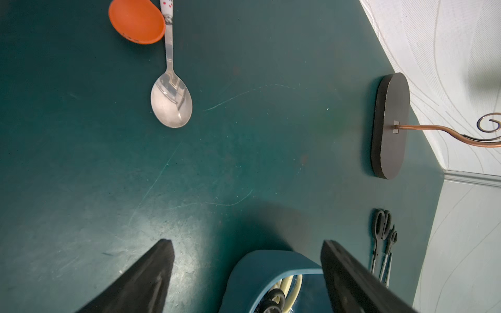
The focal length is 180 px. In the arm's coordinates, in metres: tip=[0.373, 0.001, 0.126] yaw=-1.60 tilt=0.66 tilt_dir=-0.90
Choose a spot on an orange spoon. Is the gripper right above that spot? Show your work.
Orange spoon: at (136, 18)
Spot straight below the gripper: (195, 195)
Offset right in the picture ≈ -0.049 m
Offset up in the picture ≈ 0.152 m
Picture right, in the arm's axes = (cos(yaw), sin(yaw)) = (cos(-1.60), sin(-1.60)) = (-0.029, -1.000)
Picture up, in the arm's axes = (-sin(yaw), cos(yaw)) = (1.000, -0.029)
Move = offset right · picture right + offset up · picture up = -0.049 · (-0.029, -1.000) + 0.152 · (1.000, -0.029) = (0.153, 0.045) m
New position = tip + move = (0.373, 0.001) + (0.153, 0.045) = (0.526, 0.046) m
Length of the move = √(0.153² + 0.045²) = 0.159 m
Lined up (within 0.02 m)? 0.159 ≥ 0.02, so no
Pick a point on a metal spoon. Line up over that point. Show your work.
Metal spoon: at (171, 98)
Spot straight below the gripper: (195, 195)
Offset right in the picture ≈ -0.025 m
Offset up in the picture ≈ 0.091 m
Picture right, in the arm's axes = (cos(yaw), sin(yaw)) = (cos(-1.60), sin(-1.60)) = (-0.029, -1.000)
Picture up, in the arm's axes = (-sin(yaw), cos(yaw)) = (1.000, -0.029)
Move = offset right · picture right + offset up · picture up = -0.025 · (-0.029, -1.000) + 0.091 · (1.000, -0.029) = (0.092, 0.022) m
New position = tip + move = (0.373, 0.001) + (0.092, 0.022) = (0.465, 0.023) m
Length of the move = √(0.092² + 0.022²) = 0.095 m
Lined up already (within 0.02 m)? 0.095 ≥ 0.02, so no
